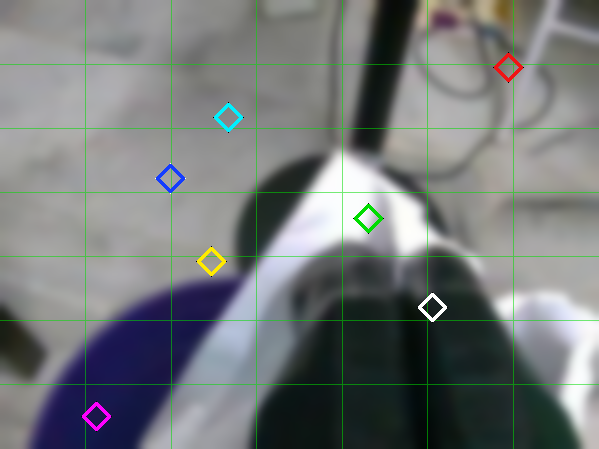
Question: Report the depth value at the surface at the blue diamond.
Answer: ~882 mm

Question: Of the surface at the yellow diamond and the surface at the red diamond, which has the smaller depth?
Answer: the surface at the yellow diamond

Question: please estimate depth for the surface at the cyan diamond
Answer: ~937 mm

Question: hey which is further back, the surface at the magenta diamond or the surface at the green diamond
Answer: the surface at the magenta diamond

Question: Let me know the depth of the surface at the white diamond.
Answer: ~76 mm

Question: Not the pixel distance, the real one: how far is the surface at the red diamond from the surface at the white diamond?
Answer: ~1044 mm

